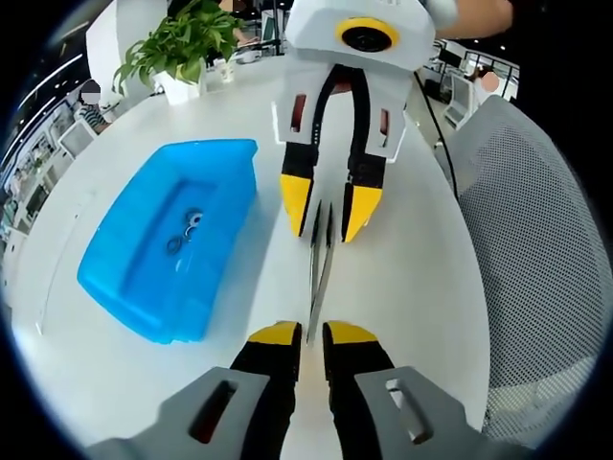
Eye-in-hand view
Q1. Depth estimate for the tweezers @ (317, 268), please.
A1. approx. 0.148 m

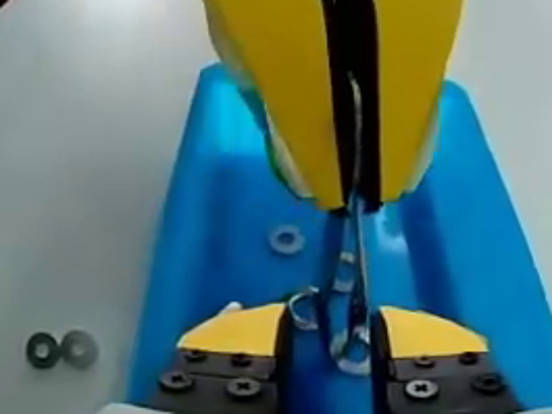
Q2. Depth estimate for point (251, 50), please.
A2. approx. 0.068 m

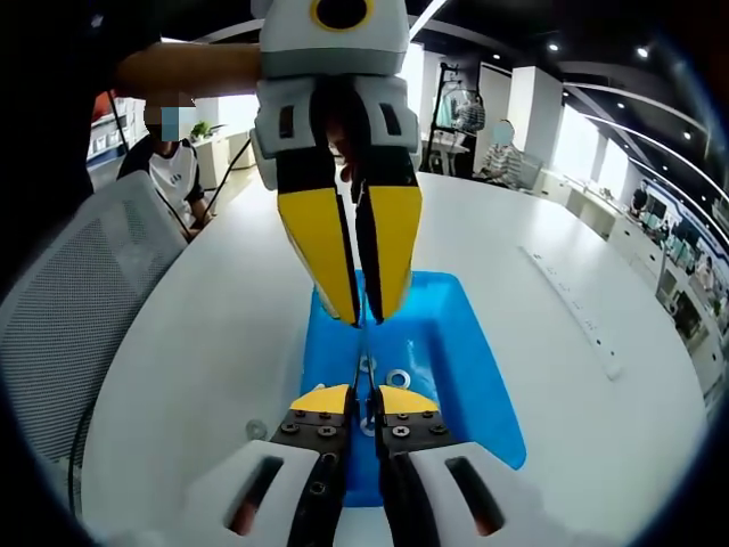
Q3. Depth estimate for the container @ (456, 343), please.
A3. approx. 0.183 m

